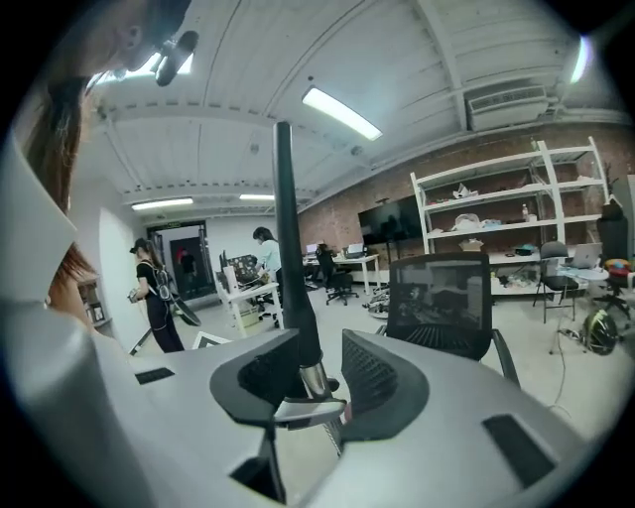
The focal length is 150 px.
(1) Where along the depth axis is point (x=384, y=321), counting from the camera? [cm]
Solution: 190 cm
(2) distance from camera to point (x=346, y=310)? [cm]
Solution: 255 cm
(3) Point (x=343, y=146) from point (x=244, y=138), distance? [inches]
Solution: 70 in
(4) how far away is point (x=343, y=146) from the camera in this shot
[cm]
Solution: 249 cm
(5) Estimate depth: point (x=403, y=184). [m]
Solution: 2.72 m
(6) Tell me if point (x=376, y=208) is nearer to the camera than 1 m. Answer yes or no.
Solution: No
